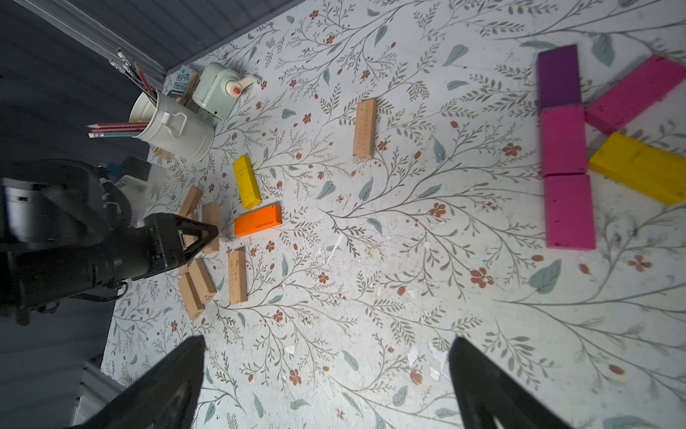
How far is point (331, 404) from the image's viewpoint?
29.6 cm

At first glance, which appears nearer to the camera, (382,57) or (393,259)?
(393,259)

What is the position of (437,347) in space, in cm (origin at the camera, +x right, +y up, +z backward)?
(9.6, -12.7, -26.2)

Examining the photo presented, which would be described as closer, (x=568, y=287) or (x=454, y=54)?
(x=568, y=287)

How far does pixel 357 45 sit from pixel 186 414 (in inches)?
17.33

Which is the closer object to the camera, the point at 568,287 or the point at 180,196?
the point at 568,287

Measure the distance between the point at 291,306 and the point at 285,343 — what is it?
46mm

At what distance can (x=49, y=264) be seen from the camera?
0.20 metres

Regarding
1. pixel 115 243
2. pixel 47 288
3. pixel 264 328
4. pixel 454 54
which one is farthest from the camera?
pixel 264 328

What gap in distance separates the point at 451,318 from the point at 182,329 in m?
0.45

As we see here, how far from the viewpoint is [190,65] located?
613 millimetres

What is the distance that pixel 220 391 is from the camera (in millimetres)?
369

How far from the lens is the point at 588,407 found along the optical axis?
0.691 ft

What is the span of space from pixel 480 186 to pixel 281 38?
44.0 centimetres

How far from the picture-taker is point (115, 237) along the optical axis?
25.8 centimetres

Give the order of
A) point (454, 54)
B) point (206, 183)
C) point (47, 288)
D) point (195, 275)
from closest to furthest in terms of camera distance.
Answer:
1. point (47, 288)
2. point (454, 54)
3. point (195, 275)
4. point (206, 183)

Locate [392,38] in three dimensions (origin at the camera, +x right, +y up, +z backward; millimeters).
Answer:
(70, 238, -359)

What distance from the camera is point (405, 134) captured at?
12.67 inches

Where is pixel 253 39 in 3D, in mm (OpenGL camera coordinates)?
(-190, 345, -508)

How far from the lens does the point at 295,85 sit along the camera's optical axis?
1.404ft

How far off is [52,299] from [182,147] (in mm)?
320

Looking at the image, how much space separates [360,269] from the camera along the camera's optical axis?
0.31m

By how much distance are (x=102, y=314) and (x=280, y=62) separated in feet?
2.27
